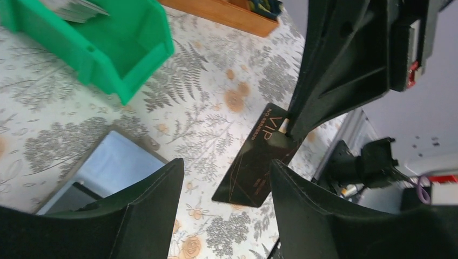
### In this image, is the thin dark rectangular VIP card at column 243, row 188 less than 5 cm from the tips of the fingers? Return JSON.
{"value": true}

